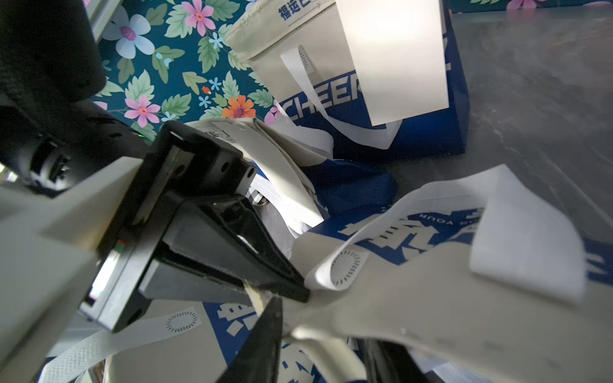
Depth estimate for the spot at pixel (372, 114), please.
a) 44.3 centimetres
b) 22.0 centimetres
b
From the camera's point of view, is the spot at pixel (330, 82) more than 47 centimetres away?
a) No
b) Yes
a
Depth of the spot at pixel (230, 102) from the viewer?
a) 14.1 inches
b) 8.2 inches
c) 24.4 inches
c
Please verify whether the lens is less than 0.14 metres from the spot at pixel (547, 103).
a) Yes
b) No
b
